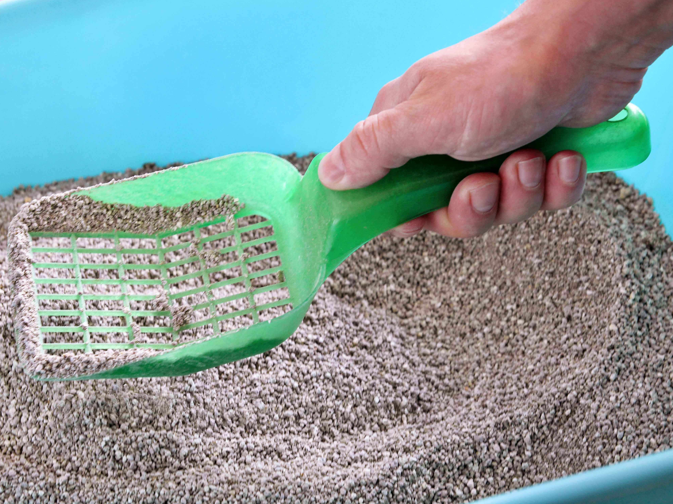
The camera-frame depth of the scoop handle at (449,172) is 0.392 m.
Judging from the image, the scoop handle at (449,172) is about 0.124 m long.
